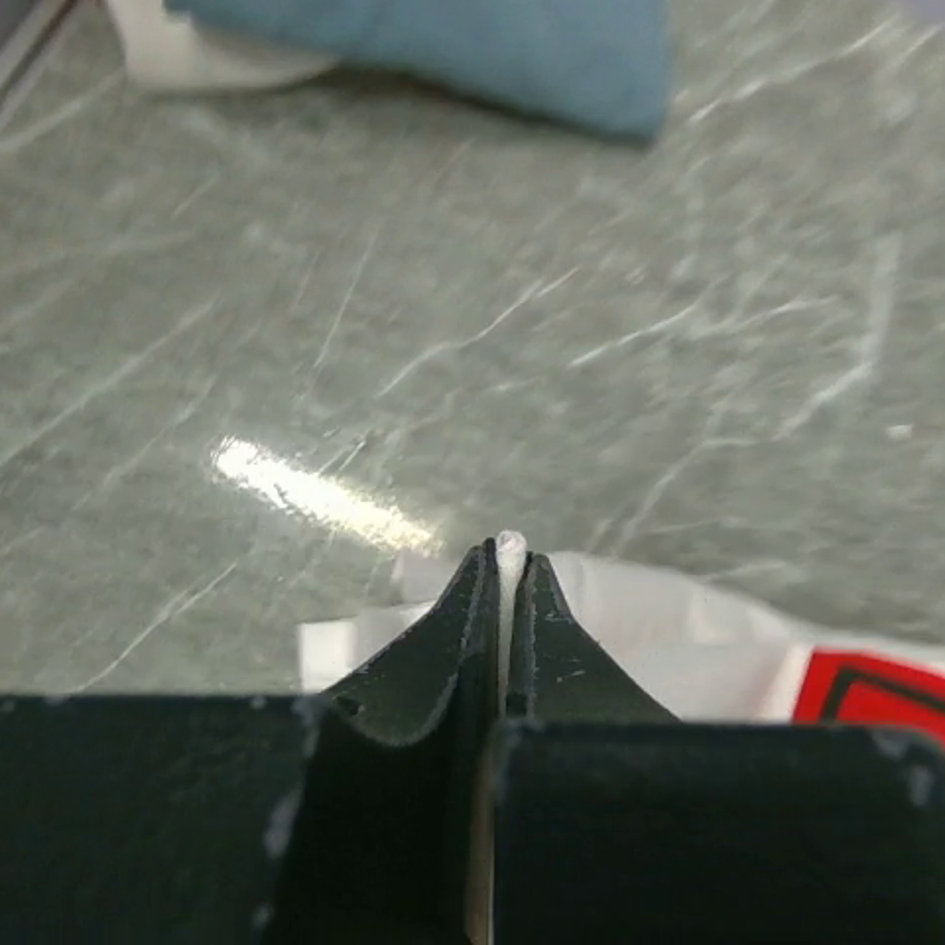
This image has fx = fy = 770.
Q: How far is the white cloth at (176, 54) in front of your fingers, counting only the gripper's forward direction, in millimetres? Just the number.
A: 315
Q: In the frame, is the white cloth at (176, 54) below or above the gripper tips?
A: above
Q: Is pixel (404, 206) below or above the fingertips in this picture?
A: above
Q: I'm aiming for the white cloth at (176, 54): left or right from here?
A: left
